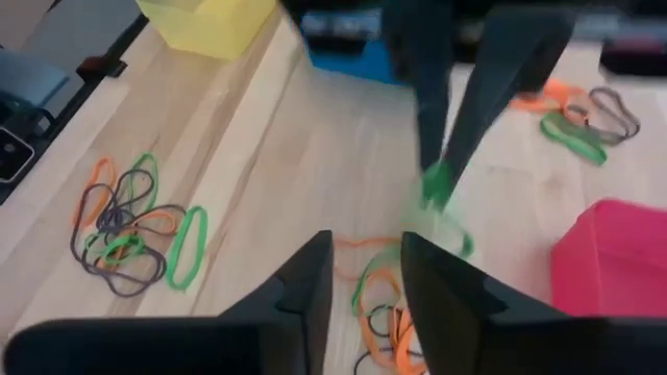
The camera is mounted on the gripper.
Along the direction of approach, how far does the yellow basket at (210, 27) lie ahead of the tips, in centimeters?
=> 33.6 cm
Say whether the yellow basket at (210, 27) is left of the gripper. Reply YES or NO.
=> YES
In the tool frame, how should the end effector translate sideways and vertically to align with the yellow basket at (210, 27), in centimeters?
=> 15.7 cm left and 9.4 cm up
